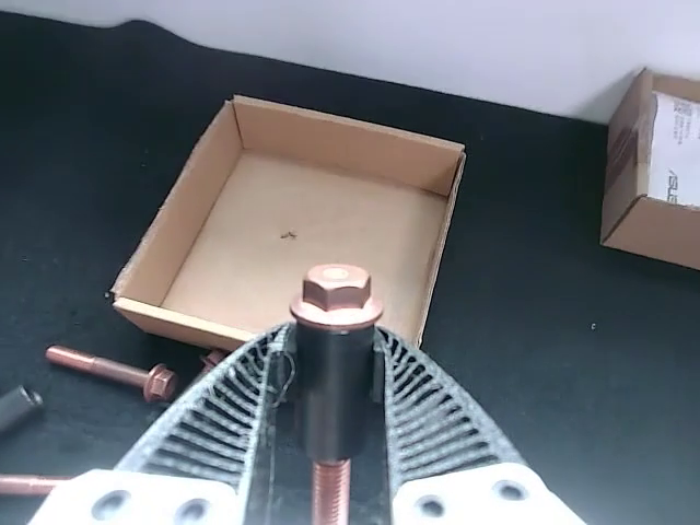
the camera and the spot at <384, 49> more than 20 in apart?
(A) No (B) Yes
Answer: (A) No
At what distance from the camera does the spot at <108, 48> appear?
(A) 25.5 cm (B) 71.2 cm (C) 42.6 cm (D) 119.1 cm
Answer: (C) 42.6 cm
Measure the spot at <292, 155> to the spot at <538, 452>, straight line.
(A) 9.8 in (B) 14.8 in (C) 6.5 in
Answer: (A) 9.8 in
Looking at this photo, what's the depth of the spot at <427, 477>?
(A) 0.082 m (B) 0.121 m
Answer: (A) 0.082 m
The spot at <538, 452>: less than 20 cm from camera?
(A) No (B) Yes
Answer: (A) No
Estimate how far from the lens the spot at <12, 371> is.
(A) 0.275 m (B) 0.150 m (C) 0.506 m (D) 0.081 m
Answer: (A) 0.275 m
